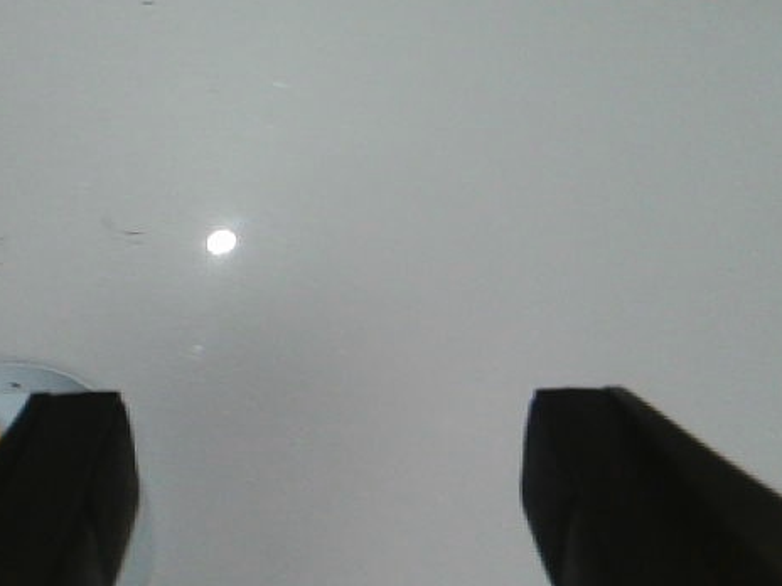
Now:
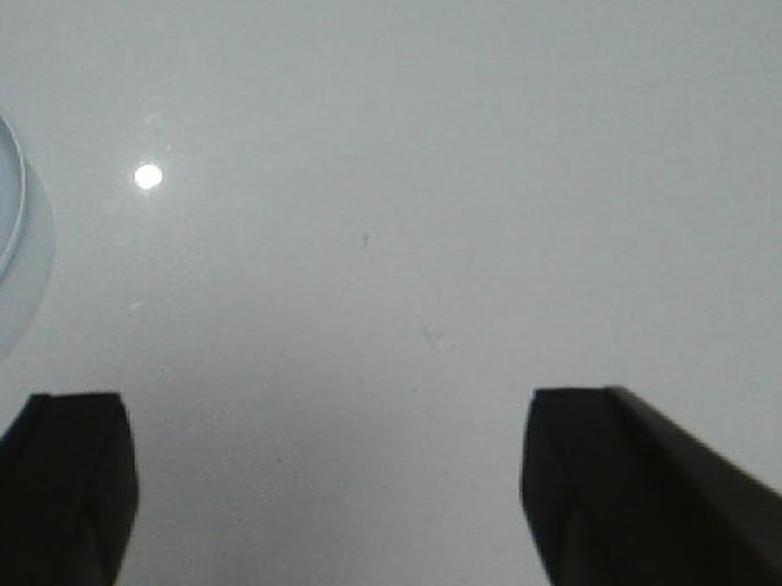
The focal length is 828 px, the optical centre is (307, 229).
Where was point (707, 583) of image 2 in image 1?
on the gripper
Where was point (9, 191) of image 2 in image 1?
hidden
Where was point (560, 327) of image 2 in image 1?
out of view
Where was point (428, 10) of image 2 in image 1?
hidden
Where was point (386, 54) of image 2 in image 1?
[500, 444]
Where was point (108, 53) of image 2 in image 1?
[240, 378]
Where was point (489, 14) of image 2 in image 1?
hidden
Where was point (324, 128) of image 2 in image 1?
[429, 514]
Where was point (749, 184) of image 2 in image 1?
out of view
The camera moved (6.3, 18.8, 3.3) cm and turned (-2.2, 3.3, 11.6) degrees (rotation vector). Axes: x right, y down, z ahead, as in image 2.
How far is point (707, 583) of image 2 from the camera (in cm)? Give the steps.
In image 1: it moves with the camera, so can't triangulate
Depth ≈ 7.8 cm
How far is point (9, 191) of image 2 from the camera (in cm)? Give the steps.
In image 1: hidden, so can't triangulate
Depth ≈ 45.2 cm
